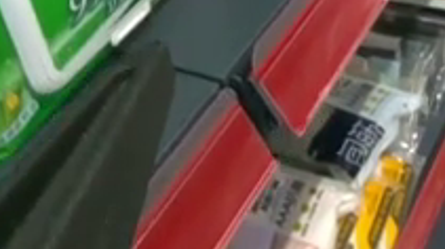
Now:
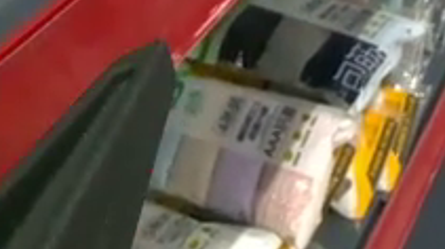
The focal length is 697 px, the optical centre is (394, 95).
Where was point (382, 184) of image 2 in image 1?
[381, 247]
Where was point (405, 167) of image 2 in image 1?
[403, 228]
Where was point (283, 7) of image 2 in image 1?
hidden
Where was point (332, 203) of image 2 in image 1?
out of view
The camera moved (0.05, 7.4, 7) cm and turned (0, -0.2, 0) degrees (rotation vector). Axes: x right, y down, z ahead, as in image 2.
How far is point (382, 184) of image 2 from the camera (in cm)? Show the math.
Match in image 1: (381, 247)
Lens distortion: small
Corrected for the turn = (381, 247) rotated by (0, 0.2, 0) degrees = (383, 247)
Shift in y = 247 - 184 = 63 px
Pixels from centre = 247 - 95 = 152 px
Depth = (focal length × move down - pixels from centre × move ahead) / shift = (697 × 7.4 - 152 × 7) / 63 = (5157.8 - 1064) / 63 = 4093.8 / 63 = 65.0 cm
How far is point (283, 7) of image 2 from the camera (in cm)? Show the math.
Match in image 1: hidden, so can't triangulate
Depth ≈ 69.4 cm
